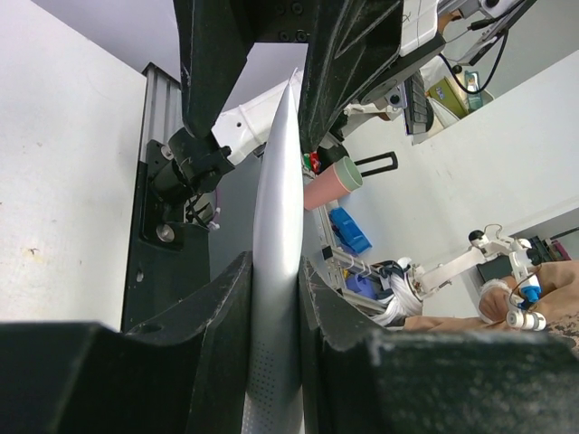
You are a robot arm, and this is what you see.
The Euclidean distance from the surface at column 104, row 17 to the surface at column 181, row 232 measures 0.406 metres.
Of the surface at column 139, row 69 and the surface at column 241, row 281, the camera is closer to the surface at column 241, row 281.
The range from the camera to the surface at column 355, row 178 is 0.918 metres.
Measured from the camera, the surface at column 181, row 232 is 0.550 metres away.
The surface at column 225, row 383 sits 0.088 metres from the camera.
From the viewpoint of this photo, the surface at column 402, row 239 is 2.202 metres away.
